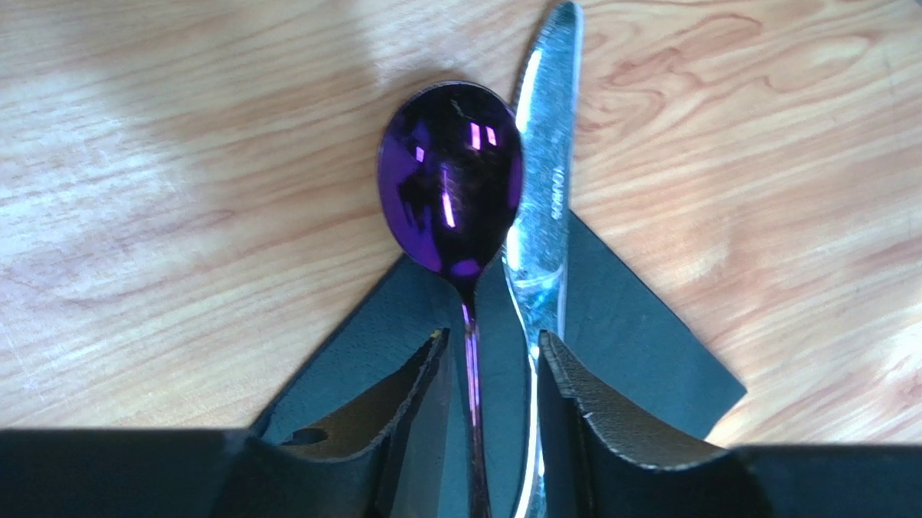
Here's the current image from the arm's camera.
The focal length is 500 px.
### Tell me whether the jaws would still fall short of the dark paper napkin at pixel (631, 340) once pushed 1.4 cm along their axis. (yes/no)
Yes.

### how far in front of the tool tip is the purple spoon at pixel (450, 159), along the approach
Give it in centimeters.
Approximately 1.3 cm.

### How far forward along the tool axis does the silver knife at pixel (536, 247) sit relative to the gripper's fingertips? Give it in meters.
Approximately 0.025 m.

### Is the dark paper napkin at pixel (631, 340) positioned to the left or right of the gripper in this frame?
Right.

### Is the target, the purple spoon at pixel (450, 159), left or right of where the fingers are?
Left.

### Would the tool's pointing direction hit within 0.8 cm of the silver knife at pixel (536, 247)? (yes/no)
No.

